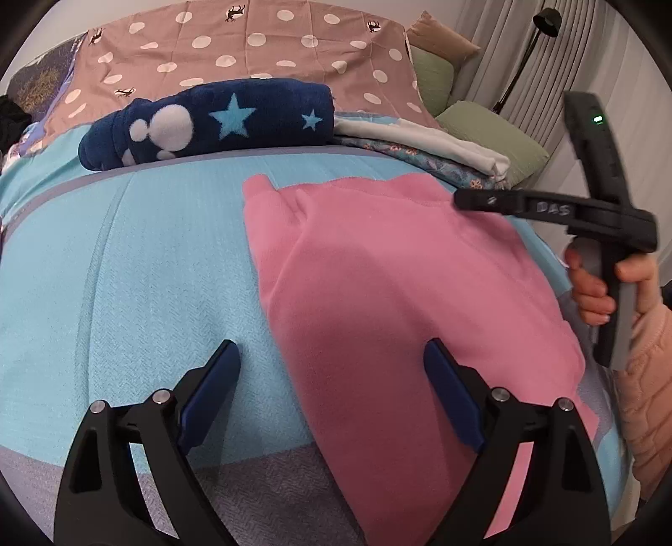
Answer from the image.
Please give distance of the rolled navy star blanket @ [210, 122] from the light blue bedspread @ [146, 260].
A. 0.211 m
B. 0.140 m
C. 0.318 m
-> A. 0.211 m
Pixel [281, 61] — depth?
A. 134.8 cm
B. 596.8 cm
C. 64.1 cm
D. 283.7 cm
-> C. 64.1 cm
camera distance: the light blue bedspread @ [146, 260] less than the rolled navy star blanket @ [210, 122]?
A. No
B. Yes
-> B. Yes
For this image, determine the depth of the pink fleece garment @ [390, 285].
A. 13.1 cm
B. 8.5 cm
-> A. 13.1 cm
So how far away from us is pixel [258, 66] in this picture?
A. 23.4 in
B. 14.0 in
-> A. 23.4 in
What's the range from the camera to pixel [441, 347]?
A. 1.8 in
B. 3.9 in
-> B. 3.9 in
